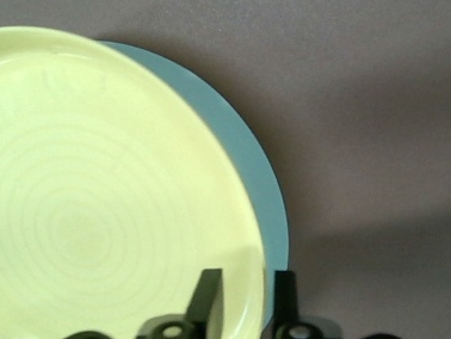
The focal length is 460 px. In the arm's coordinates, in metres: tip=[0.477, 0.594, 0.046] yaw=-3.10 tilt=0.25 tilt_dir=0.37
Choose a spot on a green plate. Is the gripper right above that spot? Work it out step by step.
Green plate: pixel (254, 190)
Going straight down, the gripper lands at: (278, 248)
Offset right in the picture ≈ -0.010 m
Offset up in the picture ≈ 0.027 m
Picture right, in the arm's axes = (cos(yaw), sin(yaw)) = (cos(-3.10), sin(-3.10)) = (-0.999, -0.042)
Picture up, in the arm's axes = (-sin(yaw), cos(yaw)) = (0.042, -0.999)
Move = offset right · picture right + offset up · picture up = -0.010 · (-0.999, -0.042) + 0.027 · (0.042, -0.999) = (0.011, -0.027) m
Target = tip + move = (0.477, 0.594) + (0.011, -0.027) = (0.488, 0.567) m
Distance to move = √(0.011² + (-0.027)²) = 0.029 m
Lined up (within 0.02 m)? 0.029 ≥ 0.02, so no
